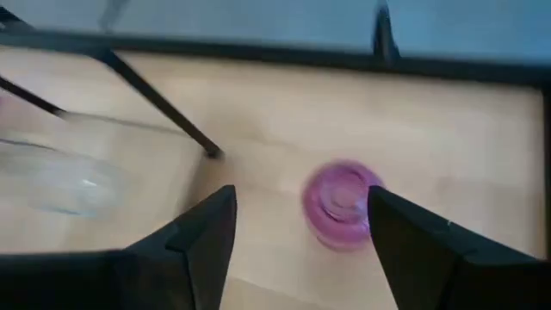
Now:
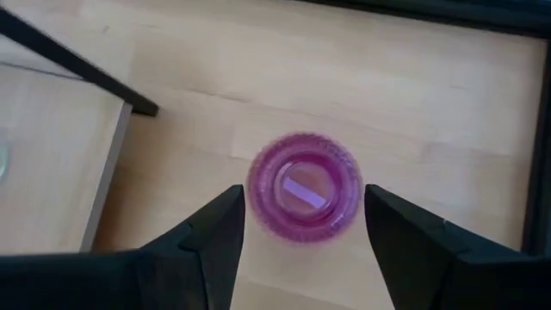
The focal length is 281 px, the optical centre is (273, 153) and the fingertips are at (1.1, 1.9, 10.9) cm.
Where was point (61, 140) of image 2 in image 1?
[153, 175]
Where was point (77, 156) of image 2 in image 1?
[164, 186]
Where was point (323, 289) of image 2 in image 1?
[358, 305]
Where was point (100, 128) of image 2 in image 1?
[182, 165]
